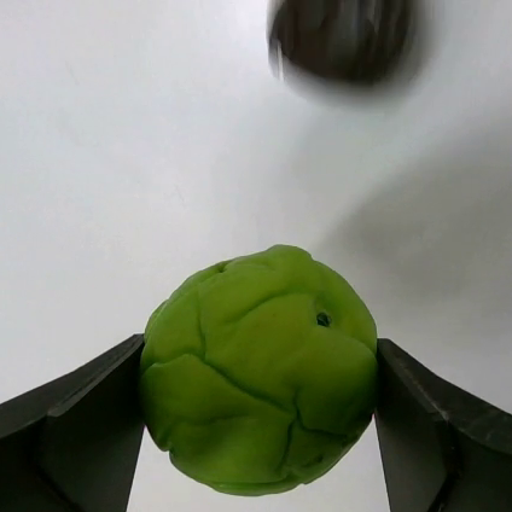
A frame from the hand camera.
Operator: Say whether the lime-green fruit is less than 9 centimetres from the pincer tips. Reply YES or NO.
Robot: YES
